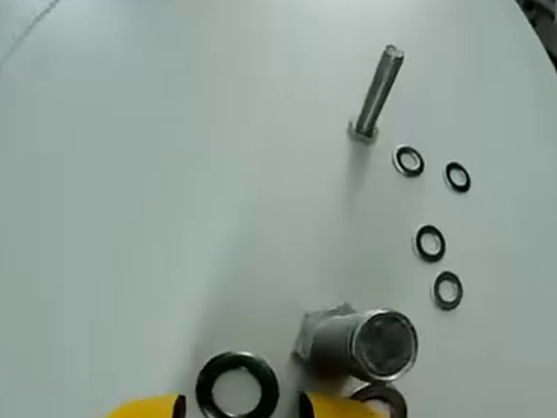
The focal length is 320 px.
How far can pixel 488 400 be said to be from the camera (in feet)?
0.401

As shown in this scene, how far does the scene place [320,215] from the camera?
0.155 metres

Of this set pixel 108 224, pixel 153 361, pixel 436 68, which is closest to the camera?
pixel 153 361

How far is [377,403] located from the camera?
0.121m

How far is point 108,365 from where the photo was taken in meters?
0.121

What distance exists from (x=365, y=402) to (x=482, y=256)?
0.101 meters

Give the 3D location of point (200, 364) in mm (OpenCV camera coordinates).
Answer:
(-33, 67, 125)

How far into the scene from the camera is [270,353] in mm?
129

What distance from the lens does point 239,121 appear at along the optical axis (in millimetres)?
174

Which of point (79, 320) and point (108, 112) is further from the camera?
point (108, 112)

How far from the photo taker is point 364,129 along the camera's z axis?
166 mm

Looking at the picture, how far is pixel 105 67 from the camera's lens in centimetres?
19.3

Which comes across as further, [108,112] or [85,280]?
[108,112]

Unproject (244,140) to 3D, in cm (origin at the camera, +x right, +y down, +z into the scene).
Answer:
(-1.8, -3.7, 16.9)

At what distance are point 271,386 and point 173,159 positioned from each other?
12.3 centimetres

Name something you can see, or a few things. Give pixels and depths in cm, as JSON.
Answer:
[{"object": "large black washer", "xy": [236, 391], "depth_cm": 12.2}, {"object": "white table", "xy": [111, 188], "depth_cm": 15.5}, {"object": "thin bolt", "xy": [376, 93], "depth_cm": 14.0}, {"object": "thick threaded stud", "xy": [365, 343], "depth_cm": 7.2}]

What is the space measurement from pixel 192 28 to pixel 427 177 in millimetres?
192

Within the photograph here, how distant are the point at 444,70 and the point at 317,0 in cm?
11.7
